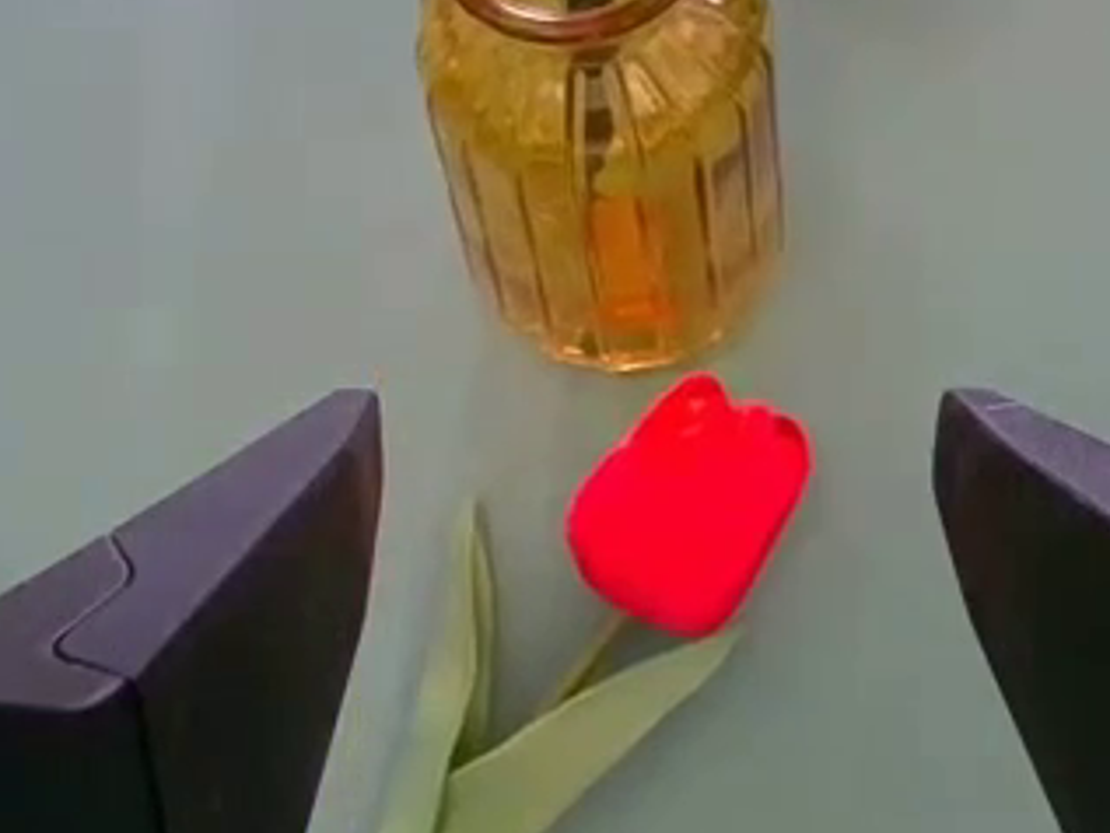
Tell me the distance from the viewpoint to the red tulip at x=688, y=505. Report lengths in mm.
Approximately 212 mm

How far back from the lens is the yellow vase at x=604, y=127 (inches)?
Approximately 6.5 in

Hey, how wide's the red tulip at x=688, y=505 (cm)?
Approximately 3.6 cm

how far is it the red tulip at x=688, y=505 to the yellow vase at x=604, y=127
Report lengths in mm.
Approximately 82 mm

